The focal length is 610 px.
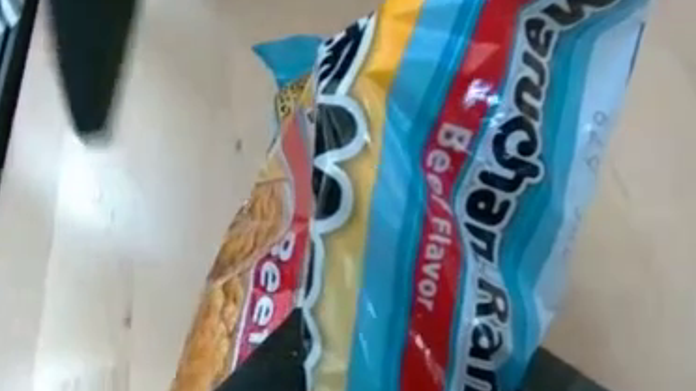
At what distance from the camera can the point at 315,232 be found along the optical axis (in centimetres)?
7.4

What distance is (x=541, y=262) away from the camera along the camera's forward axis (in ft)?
0.243

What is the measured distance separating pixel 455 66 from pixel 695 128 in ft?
0.367

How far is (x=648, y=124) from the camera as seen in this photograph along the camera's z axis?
0.539ft

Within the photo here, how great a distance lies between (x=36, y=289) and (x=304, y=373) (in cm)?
20.8

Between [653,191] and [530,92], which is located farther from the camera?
[653,191]

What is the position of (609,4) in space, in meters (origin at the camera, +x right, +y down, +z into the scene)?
(0.030, -0.022, 0.074)

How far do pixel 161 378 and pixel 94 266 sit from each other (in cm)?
6.7

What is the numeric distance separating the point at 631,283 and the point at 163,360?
139mm

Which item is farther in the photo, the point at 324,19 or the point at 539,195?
the point at 324,19

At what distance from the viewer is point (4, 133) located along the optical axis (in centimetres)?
33.1

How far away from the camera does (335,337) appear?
6.9 centimetres

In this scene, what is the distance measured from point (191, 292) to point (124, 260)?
0.040 meters

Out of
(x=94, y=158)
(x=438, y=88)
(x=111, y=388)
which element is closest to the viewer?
(x=438, y=88)

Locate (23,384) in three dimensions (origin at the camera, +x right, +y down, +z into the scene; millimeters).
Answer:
(-122, 71, 218)

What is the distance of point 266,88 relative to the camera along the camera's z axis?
0.240 meters

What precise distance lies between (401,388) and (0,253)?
0.851 ft

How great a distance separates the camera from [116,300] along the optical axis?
0.218 m

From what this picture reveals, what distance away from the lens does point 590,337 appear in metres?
0.143

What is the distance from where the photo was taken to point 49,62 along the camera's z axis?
33.9 centimetres

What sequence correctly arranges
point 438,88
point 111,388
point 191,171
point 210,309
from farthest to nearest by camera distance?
point 191,171
point 111,388
point 210,309
point 438,88

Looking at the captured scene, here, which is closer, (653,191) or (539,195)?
(539,195)

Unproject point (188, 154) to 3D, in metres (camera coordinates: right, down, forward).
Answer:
(-0.064, -0.016, 0.242)
